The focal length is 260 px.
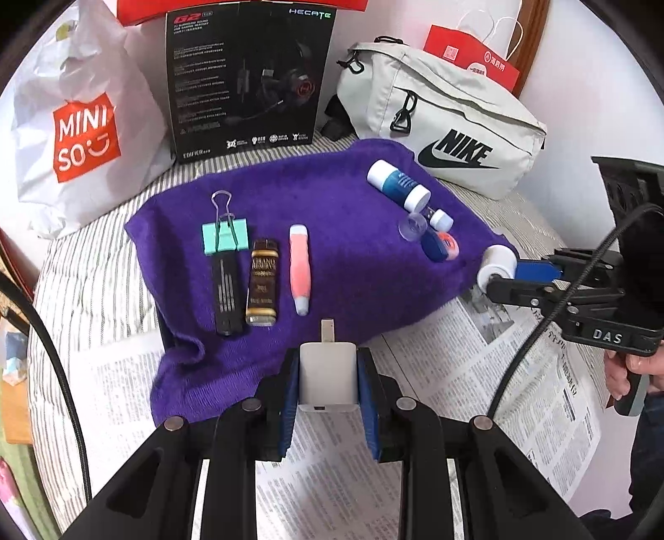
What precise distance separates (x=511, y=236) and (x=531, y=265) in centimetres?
19.1

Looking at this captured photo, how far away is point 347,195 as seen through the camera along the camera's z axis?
0.979 feet

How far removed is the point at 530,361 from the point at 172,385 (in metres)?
0.318

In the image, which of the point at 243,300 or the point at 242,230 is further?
the point at 242,230

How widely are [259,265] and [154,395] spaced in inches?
5.06

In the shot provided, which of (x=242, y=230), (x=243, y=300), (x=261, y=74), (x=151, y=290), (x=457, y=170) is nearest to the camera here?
(x=151, y=290)

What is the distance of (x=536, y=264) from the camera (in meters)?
0.159

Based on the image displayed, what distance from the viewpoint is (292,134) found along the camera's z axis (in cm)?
35.5

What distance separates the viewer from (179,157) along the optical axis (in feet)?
0.961

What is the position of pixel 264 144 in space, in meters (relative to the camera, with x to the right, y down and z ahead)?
(-0.100, -0.190, 0.347)

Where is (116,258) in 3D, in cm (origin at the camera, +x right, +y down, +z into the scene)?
(-22.5, -1.7, 20.1)

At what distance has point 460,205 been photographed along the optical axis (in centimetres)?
28.3

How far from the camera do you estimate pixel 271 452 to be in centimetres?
6.1

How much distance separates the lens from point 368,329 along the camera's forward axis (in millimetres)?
198

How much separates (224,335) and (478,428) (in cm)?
16.4

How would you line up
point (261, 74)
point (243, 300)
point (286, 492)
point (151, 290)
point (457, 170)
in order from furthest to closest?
point (457, 170), point (261, 74), point (243, 300), point (151, 290), point (286, 492)

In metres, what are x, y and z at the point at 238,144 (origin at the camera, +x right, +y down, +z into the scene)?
(-0.134, -0.185, 0.326)

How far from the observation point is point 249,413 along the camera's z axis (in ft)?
0.226

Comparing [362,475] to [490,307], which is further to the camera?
[490,307]

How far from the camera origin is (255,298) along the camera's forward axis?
7.36 inches

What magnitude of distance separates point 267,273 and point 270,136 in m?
0.248

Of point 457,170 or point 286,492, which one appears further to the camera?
point 457,170

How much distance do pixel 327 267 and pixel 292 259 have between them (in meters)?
0.033
